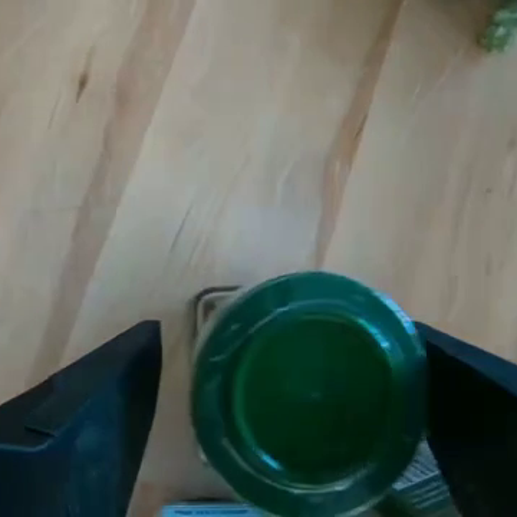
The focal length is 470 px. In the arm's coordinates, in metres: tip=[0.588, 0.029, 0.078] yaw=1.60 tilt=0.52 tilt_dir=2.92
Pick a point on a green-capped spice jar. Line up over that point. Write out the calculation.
Green-capped spice jar: at (309, 366)
Going straight down, the gripper lands at: (284, 337)
Error right in the image ~ -0.001 m
Error up in the image ~ -0.005 m
Image right, in the arm's axes = (cos(yaw), sin(yaw)) = (cos(1.60), sin(1.60)) = (-0.029, 1.000)
Image up, in the arm's axes = (-sin(yaw), cos(yaw)) = (-1.000, -0.029)
Move = error right * image right + error up * image up = -0.001 * (-0.029, 1.000) + (-0.005) * (-1.000, -0.029) = (0.005, -0.001) m
Goal = tip + move = (0.588, 0.029) + (0.005, -0.001) = (0.593, 0.028) m
Length of the move = sqrt(0.005**2 + (-0.001)**2) = 0.005 m
Lined up before moving (within 0.02 m)? 0.005 < 0.02, so yes
